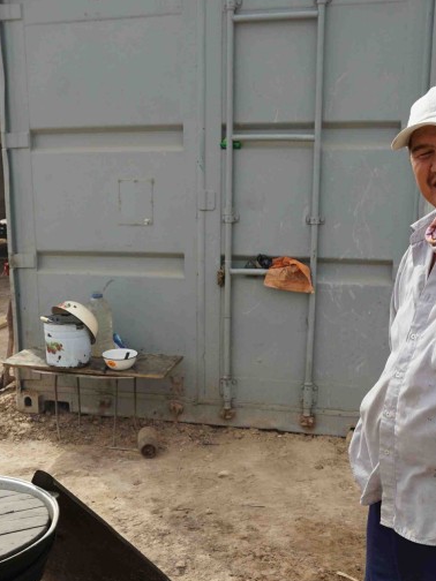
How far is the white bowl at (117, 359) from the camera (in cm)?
501.2
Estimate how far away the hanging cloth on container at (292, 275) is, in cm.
497.7
